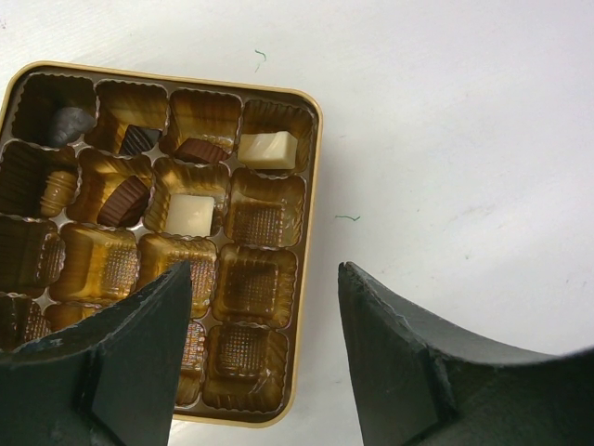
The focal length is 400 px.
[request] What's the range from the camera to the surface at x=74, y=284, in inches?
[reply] roughly 8.8 inches
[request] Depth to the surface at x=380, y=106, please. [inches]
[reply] roughly 11.5 inches
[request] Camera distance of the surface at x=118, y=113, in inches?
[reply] roughly 9.4 inches
